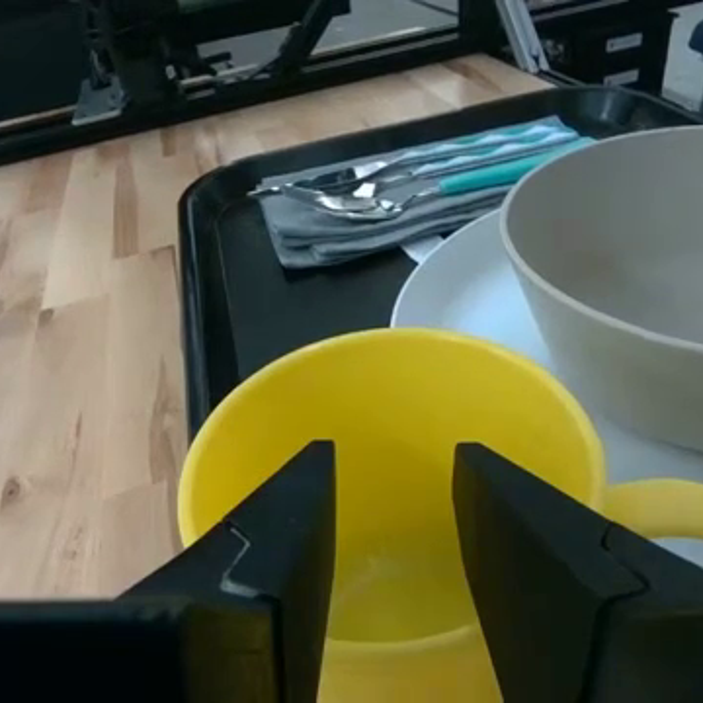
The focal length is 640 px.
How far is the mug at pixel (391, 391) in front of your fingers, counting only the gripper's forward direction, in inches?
About 3 in.
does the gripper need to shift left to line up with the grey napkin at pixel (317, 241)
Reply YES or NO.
YES
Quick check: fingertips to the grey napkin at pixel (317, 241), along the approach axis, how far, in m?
About 0.29 m, forward only.
